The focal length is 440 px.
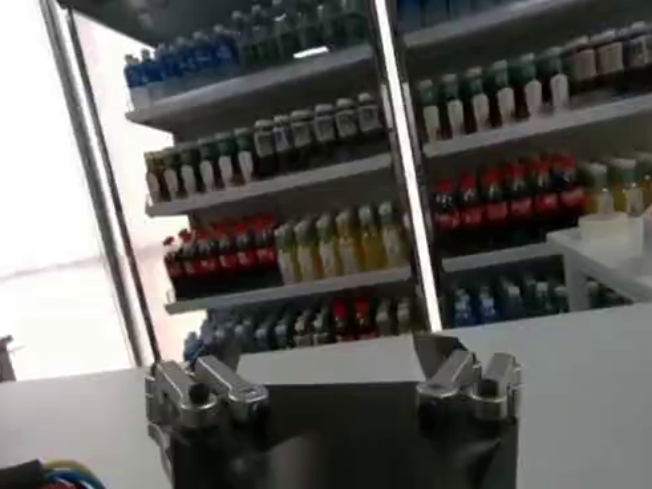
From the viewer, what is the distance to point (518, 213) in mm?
1331

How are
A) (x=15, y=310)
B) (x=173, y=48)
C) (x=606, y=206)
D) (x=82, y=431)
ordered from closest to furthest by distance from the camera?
(x=82, y=431), (x=606, y=206), (x=173, y=48), (x=15, y=310)

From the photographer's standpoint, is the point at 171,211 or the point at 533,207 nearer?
the point at 533,207

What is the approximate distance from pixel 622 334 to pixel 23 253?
286.9 cm

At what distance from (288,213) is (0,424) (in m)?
1.25

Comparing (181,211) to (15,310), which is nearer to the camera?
(181,211)

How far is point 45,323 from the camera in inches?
99.74

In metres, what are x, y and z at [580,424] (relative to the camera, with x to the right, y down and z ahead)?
(0.229, 0.161, 0.392)

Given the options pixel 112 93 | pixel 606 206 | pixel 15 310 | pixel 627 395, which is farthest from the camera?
pixel 15 310

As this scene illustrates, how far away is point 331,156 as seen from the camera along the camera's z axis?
4.849 ft

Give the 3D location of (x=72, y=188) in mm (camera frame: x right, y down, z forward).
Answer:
(-1374, -305, 2345)

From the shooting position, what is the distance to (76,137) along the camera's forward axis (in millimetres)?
2267

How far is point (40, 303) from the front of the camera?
251.6 centimetres

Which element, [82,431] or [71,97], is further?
[71,97]

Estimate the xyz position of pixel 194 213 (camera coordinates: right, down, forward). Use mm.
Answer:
(-569, -134, 1893)

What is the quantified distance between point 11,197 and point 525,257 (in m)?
2.64

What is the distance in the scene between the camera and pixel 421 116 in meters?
1.30

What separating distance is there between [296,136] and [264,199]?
1.290ft

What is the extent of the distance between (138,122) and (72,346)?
1597 mm

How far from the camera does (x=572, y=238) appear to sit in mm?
1072

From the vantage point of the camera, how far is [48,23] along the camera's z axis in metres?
2.14

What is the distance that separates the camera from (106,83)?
7.194ft

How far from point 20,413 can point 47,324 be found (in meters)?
2.19
